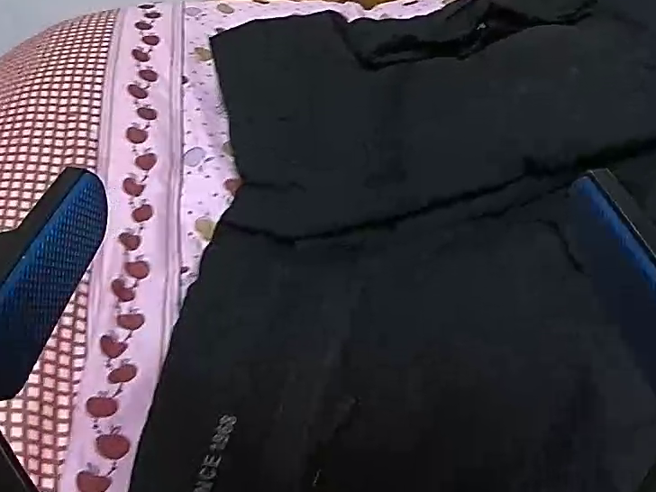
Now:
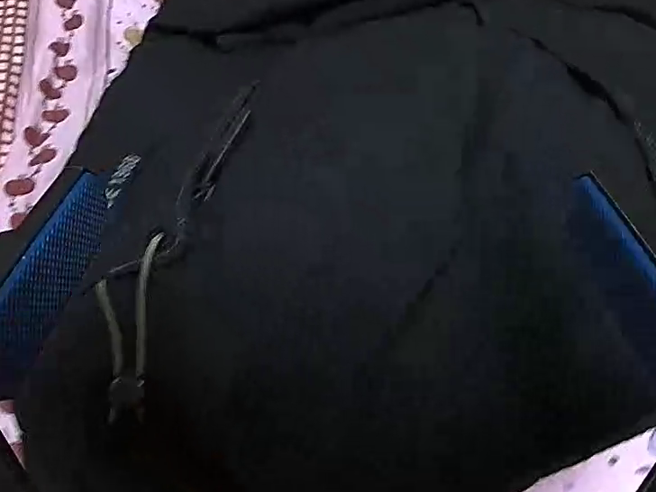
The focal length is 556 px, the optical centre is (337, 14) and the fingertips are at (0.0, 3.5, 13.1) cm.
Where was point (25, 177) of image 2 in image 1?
[106, 396]
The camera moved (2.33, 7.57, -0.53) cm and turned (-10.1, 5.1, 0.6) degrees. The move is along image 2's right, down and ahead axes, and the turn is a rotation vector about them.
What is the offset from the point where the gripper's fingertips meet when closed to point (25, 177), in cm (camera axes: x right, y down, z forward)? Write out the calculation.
Match in image 1: (106, 396)
Lens distortion: too large to triangulate
Depth by eye ~ 25.5 cm
Right of the camera ~ -16.7 cm
Down from the camera ~ 8.7 cm
From the fingertips = (right, down, depth) - fingertips = (-16.7, 8.7, 25.5) - (0.0, 3.5, 13.1) = (-16.7, 5.2, 12.4) cm
Between the fingers? no
